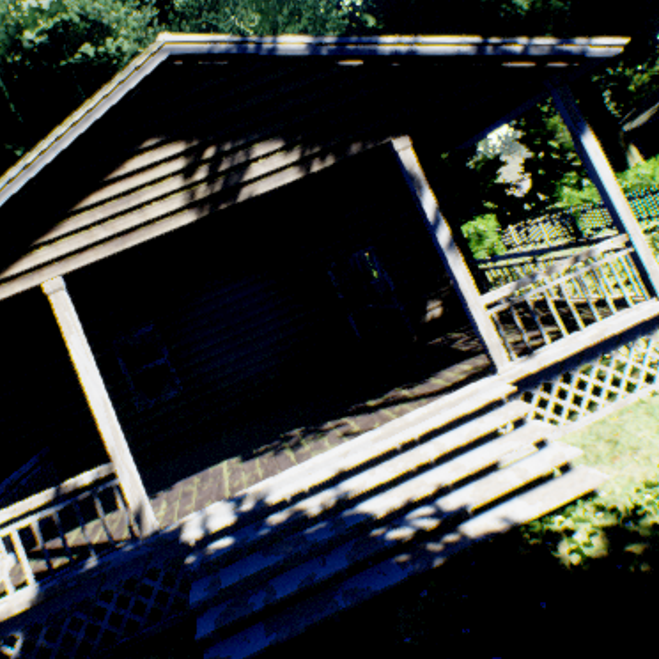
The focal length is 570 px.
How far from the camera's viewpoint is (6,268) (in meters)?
6.70

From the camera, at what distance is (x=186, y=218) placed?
714 centimetres

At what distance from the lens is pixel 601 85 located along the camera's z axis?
4669 centimetres

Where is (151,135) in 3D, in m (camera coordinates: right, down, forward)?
(-2.37, -2.58, 6.99)

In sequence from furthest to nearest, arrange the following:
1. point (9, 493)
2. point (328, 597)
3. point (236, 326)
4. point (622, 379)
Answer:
point (236, 326) > point (9, 493) > point (622, 379) > point (328, 597)

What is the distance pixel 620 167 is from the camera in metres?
41.1

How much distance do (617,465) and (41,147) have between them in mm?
7538

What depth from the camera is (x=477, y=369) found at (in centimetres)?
901

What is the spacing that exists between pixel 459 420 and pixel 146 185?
5155mm

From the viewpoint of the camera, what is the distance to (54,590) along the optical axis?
691cm

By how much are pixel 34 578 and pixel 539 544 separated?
20.4 feet

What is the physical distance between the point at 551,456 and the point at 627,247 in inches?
134

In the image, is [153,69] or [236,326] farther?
[236,326]

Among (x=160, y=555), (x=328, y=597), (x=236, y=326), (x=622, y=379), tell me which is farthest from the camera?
(x=236, y=326)

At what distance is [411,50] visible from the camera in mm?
7129

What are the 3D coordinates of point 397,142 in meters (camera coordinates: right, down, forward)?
(0.91, -2.58, 7.65)

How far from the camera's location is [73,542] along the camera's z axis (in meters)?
8.51

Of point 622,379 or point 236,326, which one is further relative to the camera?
point 236,326

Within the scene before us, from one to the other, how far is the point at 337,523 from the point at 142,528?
94.5 inches

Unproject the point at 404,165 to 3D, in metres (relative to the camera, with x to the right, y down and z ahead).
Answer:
(1.00, -2.27, 7.71)

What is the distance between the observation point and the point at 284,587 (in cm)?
645

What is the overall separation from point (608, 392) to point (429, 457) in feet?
11.4

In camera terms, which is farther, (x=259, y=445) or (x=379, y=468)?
(x=259, y=445)
